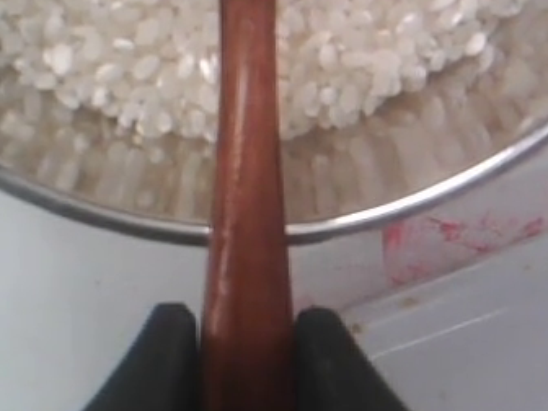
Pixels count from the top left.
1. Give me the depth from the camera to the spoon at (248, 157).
~4.2 inches.
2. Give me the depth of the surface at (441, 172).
~4.4 inches.
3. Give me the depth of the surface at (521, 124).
~4.4 inches.
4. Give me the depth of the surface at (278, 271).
~4.2 inches.
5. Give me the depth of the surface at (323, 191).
~4.5 inches.
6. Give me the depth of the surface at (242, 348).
~4.2 inches.
